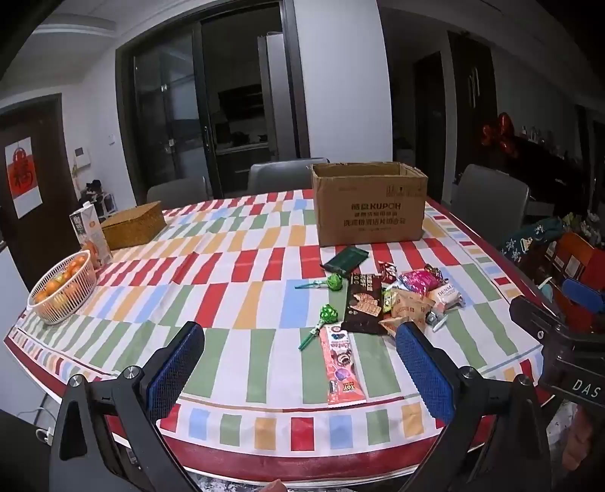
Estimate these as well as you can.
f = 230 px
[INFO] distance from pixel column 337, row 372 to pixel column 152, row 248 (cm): 60
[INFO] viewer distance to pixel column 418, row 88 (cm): 246
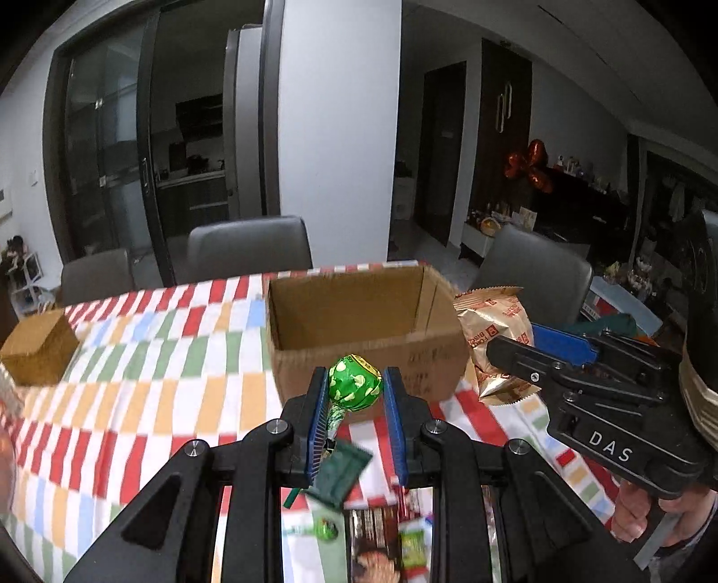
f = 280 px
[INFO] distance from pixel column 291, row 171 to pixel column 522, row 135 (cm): 230
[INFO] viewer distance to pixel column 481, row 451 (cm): 7
